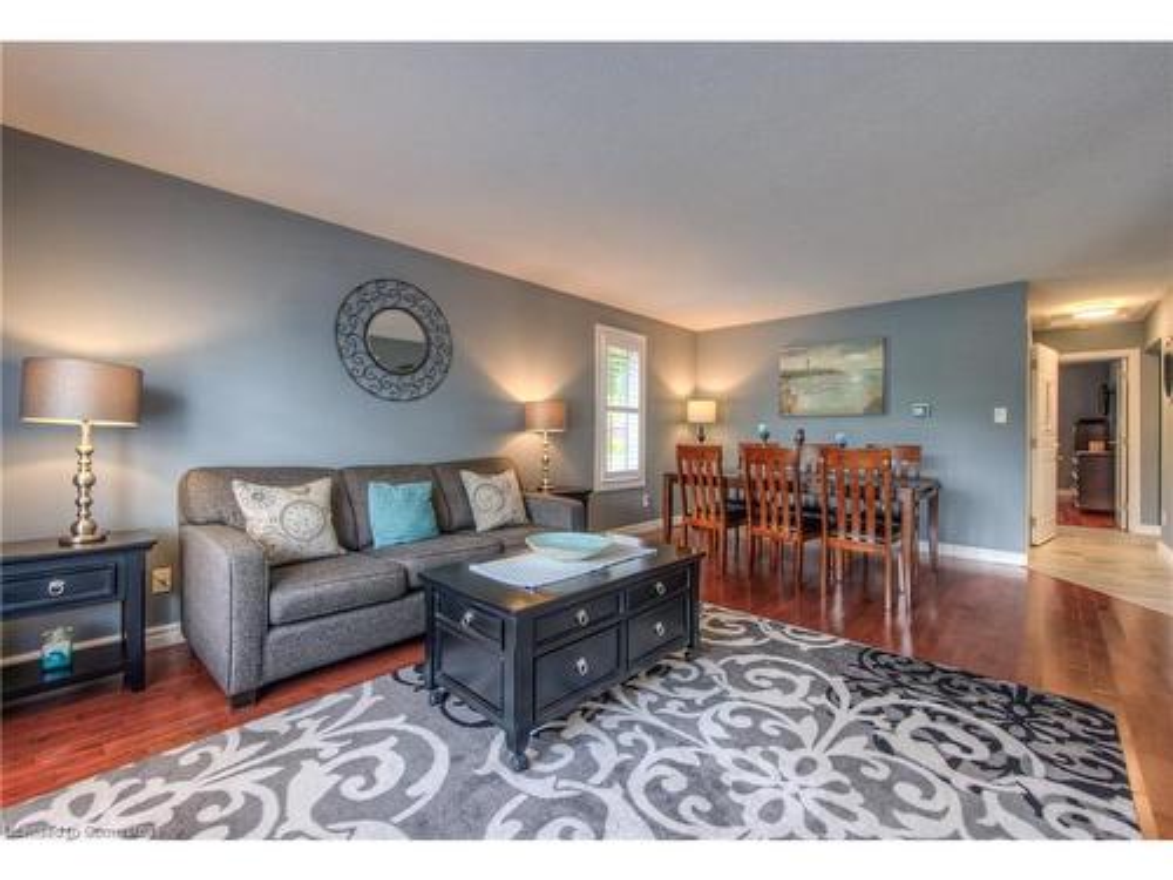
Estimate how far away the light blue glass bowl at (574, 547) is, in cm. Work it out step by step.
Edge pixels: (525, 540), (611, 545)
True span ≈ 38.2 cm
Span in pixels = √((611 - 525)² + (545 - 540)²) = 86 px
Focal length ≈ 510 px
Depth = focal length × true span / span in pixels = 510 × 38.2 / 86 = 226.5 cm
